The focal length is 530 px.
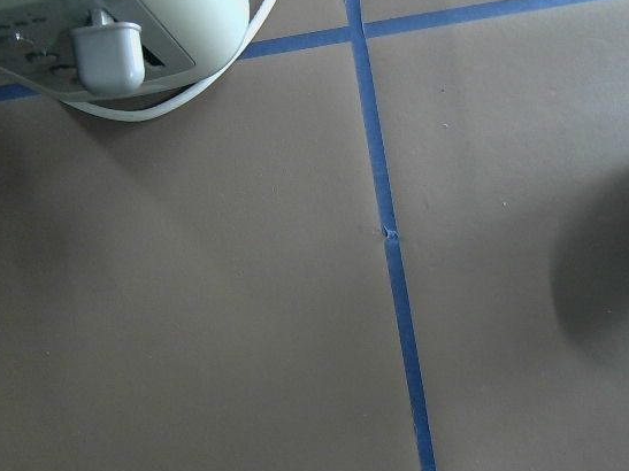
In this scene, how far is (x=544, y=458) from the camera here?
0.34 m

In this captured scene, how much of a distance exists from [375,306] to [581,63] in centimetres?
20.6

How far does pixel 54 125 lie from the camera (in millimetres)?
356

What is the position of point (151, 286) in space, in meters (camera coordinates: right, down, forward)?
(-0.106, 0.034, 0.354)

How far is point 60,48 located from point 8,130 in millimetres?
145

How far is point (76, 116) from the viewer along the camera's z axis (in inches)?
13.99

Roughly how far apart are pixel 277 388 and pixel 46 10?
0.810 feet

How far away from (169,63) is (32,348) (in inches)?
8.25

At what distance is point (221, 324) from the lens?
1.154 ft

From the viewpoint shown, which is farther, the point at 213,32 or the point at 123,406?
the point at 123,406

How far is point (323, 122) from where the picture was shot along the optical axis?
1.143 feet

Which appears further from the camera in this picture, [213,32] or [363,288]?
[363,288]

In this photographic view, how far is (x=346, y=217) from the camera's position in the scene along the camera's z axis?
13.70 inches

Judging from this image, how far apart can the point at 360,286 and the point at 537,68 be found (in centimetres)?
18.2

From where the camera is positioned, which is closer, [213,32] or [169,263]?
[213,32]

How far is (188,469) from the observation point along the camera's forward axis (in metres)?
0.35

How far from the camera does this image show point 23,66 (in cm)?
25.4

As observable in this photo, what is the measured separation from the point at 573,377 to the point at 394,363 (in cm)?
11.7

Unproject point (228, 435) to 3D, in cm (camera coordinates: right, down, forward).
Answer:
(-5.6, 13.2, 35.2)

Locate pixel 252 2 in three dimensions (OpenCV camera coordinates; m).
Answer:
(-0.040, -0.150, 0.349)

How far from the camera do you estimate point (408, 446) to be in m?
0.35
